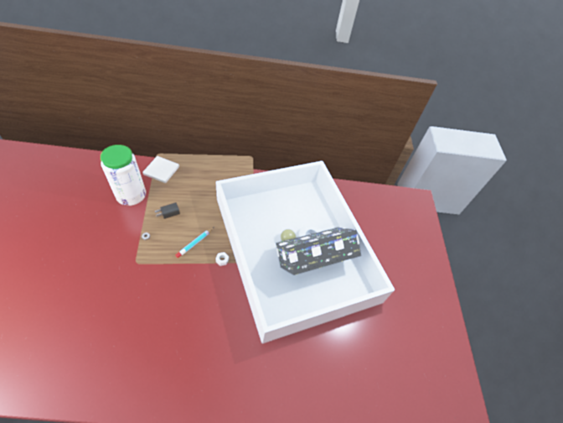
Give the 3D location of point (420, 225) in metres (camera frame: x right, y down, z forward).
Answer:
(0.388, 0.039, 0.979)

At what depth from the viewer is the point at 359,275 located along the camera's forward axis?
0.862 m

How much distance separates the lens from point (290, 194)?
99.2 centimetres

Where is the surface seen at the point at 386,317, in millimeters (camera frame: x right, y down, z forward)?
(243, 245, 809)

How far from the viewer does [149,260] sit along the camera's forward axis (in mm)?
831

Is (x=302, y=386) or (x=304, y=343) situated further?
(x=304, y=343)

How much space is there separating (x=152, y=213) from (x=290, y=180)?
379mm

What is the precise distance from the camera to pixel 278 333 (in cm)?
72.7

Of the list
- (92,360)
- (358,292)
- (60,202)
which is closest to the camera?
(92,360)

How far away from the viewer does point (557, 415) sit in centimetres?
147.0

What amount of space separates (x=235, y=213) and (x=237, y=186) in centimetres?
7.1

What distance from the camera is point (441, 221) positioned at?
2.025 m

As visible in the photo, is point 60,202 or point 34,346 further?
point 60,202

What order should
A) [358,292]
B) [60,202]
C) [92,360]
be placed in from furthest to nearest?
[60,202] → [358,292] → [92,360]

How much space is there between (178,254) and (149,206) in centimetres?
17.7

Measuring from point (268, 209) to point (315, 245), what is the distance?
0.226 m

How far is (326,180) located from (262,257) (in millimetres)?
277

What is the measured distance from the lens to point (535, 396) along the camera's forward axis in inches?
59.32

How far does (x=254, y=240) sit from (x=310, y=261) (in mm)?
183

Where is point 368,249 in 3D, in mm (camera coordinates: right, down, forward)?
(204, 90, 823)

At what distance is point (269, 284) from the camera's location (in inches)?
32.40

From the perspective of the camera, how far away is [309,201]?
0.983 m

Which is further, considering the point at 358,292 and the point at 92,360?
the point at 358,292
